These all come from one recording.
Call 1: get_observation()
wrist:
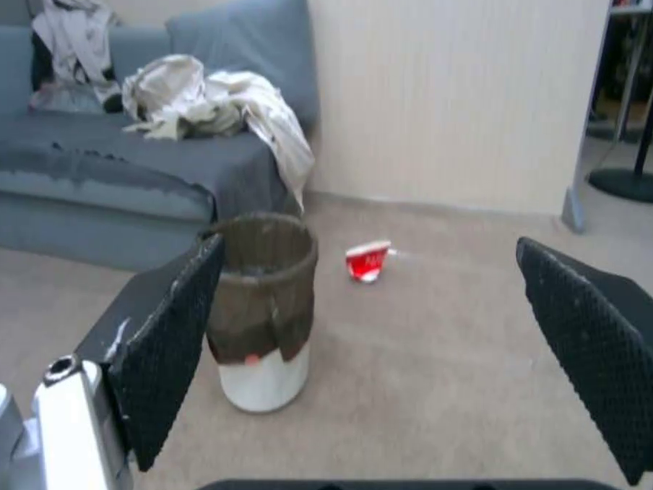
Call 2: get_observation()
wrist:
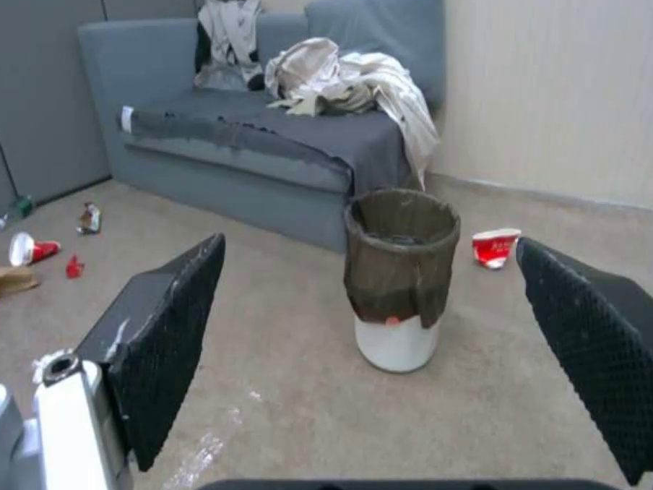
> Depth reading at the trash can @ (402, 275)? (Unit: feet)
2.2
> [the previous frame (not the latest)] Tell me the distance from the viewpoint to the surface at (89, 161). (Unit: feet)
3.5
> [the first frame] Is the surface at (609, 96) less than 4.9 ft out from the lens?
no
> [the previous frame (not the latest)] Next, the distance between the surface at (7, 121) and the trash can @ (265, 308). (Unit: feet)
4.9
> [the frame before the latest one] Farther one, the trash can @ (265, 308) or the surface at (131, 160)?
surface at (131, 160)
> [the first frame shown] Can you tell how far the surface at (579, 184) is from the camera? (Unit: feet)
6.1
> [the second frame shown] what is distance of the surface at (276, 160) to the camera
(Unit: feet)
4.0
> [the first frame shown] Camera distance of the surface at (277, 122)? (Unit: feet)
4.3
